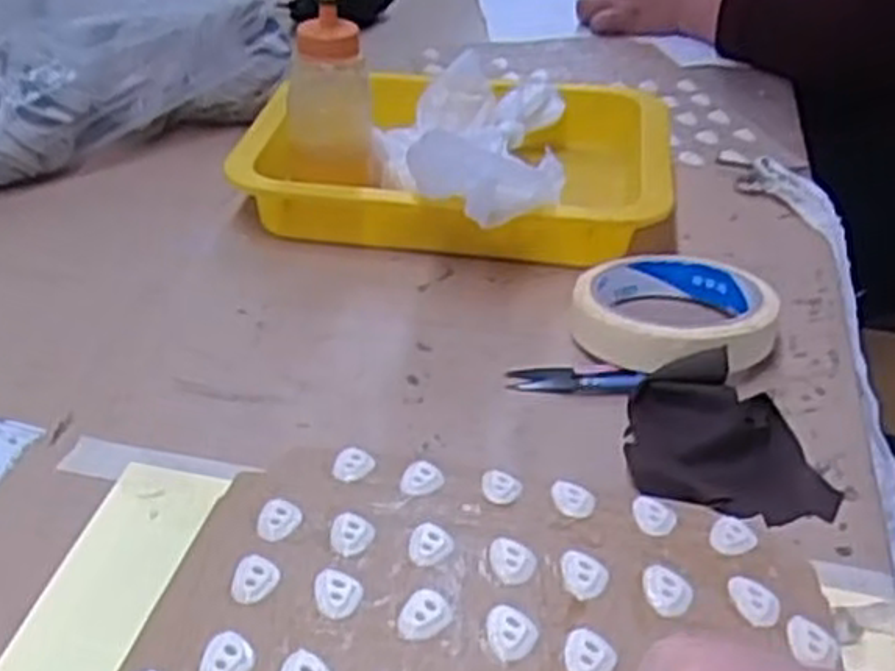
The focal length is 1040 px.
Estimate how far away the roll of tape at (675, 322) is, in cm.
52.3
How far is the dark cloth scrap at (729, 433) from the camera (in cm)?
45.0
